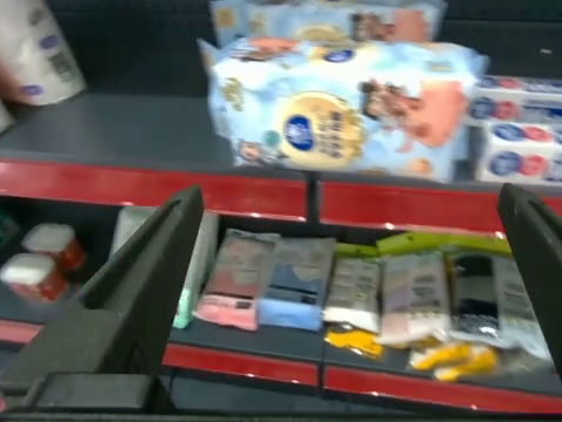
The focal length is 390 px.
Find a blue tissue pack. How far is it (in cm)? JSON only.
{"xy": [289, 304], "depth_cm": 71.1}
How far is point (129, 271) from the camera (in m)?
0.090
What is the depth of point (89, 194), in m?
0.421
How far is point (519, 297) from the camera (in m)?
0.633
